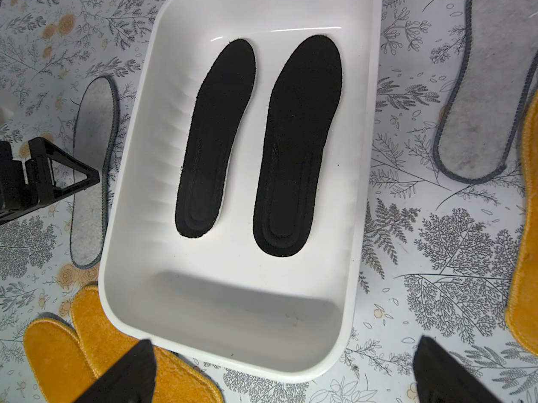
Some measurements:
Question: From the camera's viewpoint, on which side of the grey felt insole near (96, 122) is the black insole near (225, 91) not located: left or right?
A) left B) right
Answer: A) left

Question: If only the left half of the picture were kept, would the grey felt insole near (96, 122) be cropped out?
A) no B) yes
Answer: A) no

